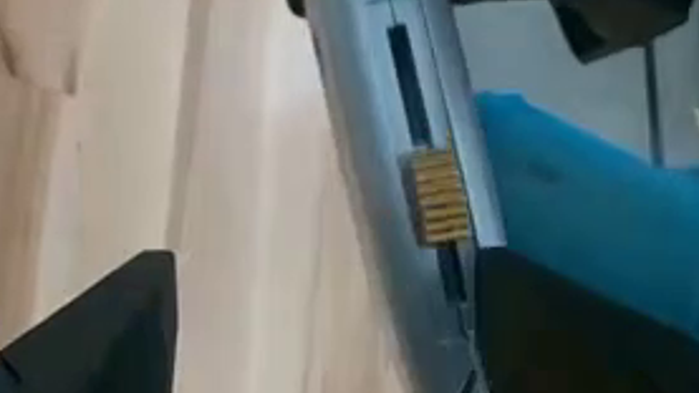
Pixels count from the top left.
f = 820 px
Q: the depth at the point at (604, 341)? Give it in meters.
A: Roughly 0.080 metres from the viewpoint.
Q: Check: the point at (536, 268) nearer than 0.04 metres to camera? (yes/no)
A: No.
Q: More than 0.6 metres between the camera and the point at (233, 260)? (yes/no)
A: No.
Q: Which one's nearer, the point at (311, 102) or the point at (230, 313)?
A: Going with the point at (230, 313).
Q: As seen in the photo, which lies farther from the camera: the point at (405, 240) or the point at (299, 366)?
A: The farther one is the point at (299, 366).
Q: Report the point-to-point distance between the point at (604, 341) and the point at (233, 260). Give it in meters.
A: The distance is about 0.245 metres.
